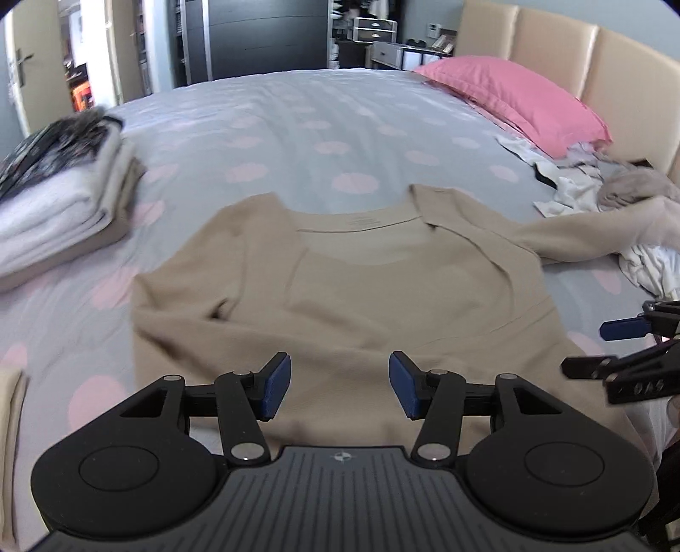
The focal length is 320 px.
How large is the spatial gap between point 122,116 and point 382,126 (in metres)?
0.958

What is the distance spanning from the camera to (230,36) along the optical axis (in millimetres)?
1632

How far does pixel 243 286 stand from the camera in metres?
0.275

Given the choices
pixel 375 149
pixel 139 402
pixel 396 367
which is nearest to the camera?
pixel 139 402

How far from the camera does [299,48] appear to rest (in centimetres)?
186.7

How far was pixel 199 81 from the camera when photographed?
1824 mm

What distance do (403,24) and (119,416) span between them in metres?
2.861

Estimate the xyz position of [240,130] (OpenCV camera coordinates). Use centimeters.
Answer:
(-22.4, -33.4, 61.5)

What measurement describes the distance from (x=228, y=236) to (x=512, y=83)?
3.450ft

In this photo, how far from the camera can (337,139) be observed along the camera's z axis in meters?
0.584

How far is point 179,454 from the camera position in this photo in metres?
0.052

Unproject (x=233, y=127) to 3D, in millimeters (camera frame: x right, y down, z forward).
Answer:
(-250, -353, 633)

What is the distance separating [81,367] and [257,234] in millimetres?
238

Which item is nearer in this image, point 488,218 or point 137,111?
point 488,218

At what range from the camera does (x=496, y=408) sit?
78 millimetres

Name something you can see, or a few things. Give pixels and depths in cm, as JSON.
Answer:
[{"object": "pink pillow", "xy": [518, 102], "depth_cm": 77.3}]

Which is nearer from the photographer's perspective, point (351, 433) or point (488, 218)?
point (351, 433)

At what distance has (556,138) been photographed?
0.711 m
